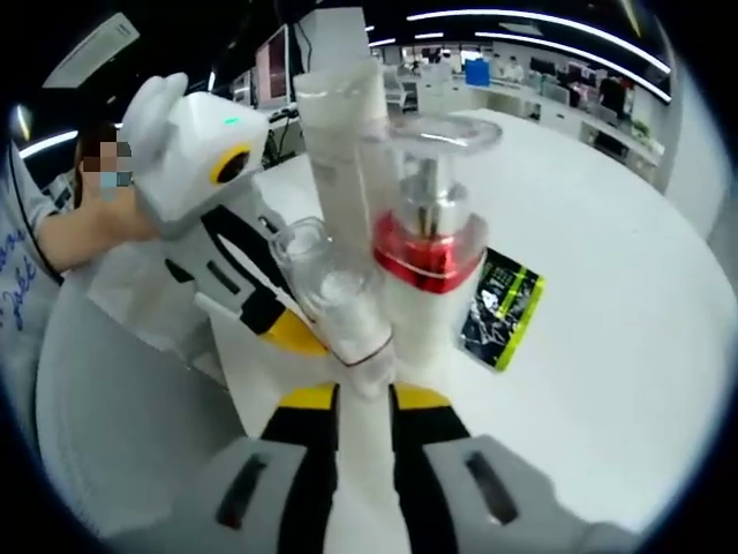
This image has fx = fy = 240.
The range from the camera to pixel (216, 149) is 3.2 inches.
Pixel (434, 88) lies at roughly 81.8 inches from the camera.
From the viewpoint of this photo, pixel (356, 107) is 2.6 inches away.
From the camera's viewpoint, the closer of pixel (552, 132) and pixel (373, 182) is pixel (373, 182).
The distance between the lens and pixel (296, 276) is 3.7 inches.
From the lens, pixel (248, 335) is about 8.5 inches away.
